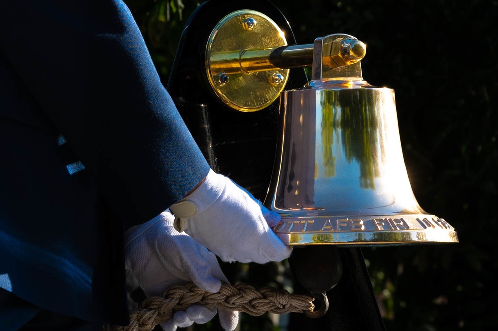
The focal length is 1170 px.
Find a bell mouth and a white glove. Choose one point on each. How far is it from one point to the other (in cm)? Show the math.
Bell mouth: at (364, 230), depth ≈ 142.2 cm
White glove: at (230, 222), depth ≈ 141.5 cm
Difference across the image ≈ 16.3 cm
Depth difference = 142.2 - 141.5 = 0.7 cm
Distance = √(difference across the image² + depth difference²) = √(16.3² + 0.7²) = 16.3 cm
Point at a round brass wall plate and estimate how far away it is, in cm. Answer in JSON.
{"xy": [237, 72], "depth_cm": 166.7}
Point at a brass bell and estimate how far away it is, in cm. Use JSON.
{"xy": [322, 137], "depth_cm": 154.7}
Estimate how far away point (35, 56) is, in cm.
133.6
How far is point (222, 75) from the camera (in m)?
1.66
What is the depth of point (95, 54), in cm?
133.7
